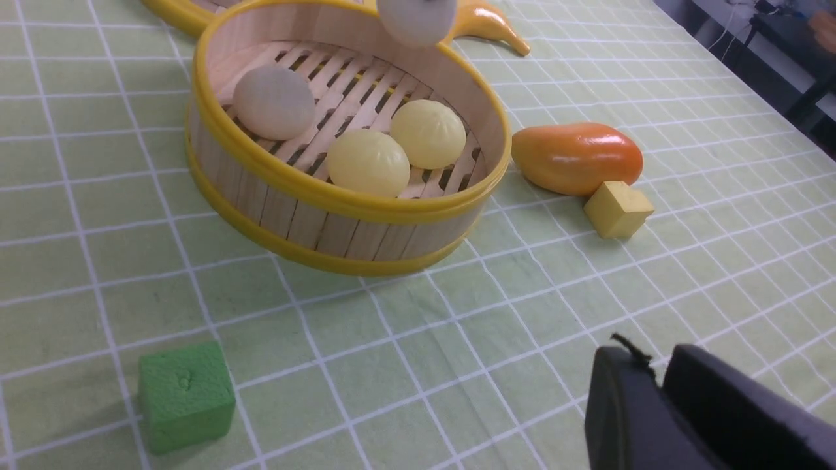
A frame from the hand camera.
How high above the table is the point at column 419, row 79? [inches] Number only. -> 1.5
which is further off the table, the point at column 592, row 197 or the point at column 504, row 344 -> point at column 592, row 197
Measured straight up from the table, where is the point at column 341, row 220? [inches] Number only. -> 1.9
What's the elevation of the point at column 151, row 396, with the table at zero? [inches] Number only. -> 1.3
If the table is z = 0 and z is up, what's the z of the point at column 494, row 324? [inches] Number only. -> 0.0
